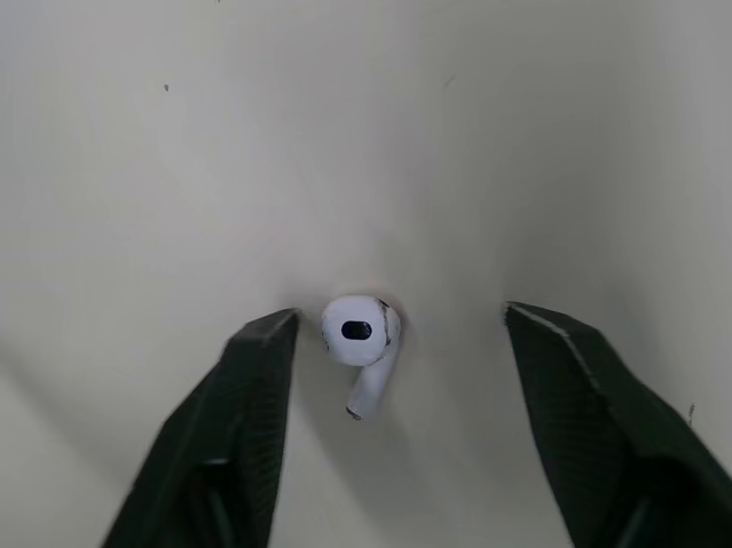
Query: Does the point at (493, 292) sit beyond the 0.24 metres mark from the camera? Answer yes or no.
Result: no
